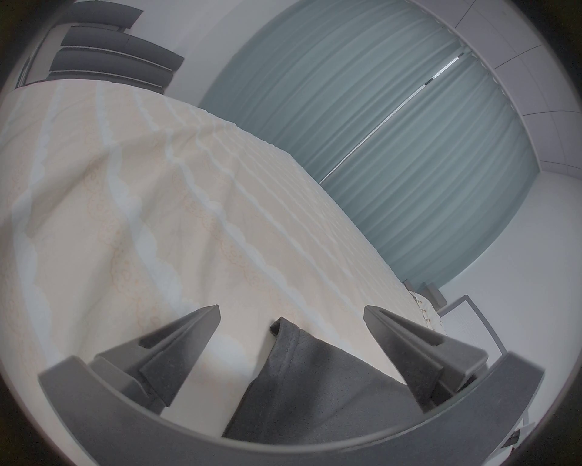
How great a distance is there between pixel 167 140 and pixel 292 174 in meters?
0.474

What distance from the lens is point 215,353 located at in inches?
2.68

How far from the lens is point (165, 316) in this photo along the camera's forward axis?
63mm

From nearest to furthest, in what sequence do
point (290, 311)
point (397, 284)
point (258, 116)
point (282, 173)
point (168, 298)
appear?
point (168, 298), point (290, 311), point (282, 173), point (397, 284), point (258, 116)

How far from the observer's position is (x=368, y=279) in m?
0.380

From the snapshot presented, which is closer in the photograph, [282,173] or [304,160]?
[282,173]

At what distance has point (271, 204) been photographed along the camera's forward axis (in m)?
0.249

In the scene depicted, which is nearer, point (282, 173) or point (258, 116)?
point (282, 173)

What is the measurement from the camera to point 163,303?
0.217 ft

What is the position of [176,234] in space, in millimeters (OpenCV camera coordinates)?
(-81, 1, 99)

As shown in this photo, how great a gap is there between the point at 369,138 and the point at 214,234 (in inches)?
54.91

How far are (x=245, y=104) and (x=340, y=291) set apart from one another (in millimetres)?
1739

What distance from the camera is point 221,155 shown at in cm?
23.9

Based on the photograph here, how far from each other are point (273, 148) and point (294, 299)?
0.787 meters

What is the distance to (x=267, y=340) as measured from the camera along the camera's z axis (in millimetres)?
96

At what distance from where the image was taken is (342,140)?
112.7cm

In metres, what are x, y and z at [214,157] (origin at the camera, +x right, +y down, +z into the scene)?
(-0.116, -0.118, 0.218)

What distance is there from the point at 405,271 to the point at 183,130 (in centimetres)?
182.1

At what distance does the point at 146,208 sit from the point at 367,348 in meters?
0.279

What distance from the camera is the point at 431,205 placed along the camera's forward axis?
1076 millimetres

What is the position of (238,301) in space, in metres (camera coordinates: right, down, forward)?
(-0.036, 0.047, 0.102)

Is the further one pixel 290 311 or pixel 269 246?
pixel 269 246

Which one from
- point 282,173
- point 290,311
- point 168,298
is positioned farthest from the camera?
point 282,173
